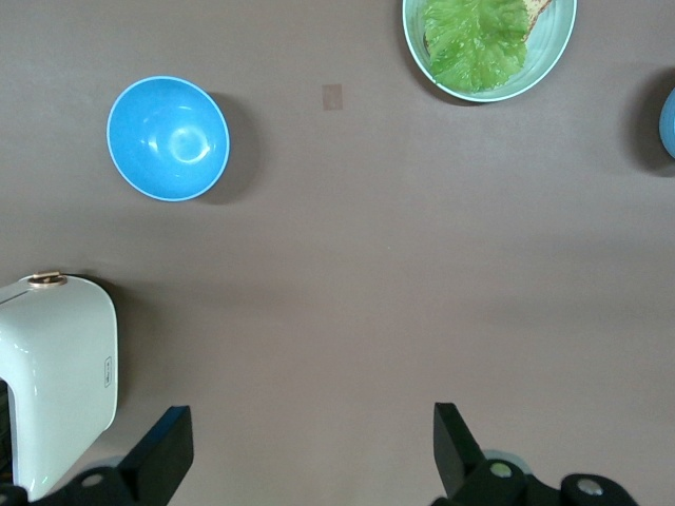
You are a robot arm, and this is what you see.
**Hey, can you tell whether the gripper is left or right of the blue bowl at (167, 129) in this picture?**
Right.

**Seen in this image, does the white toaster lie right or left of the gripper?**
Left.

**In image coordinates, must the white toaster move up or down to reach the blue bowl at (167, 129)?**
Up.

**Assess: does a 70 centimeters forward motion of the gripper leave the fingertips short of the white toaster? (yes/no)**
No.

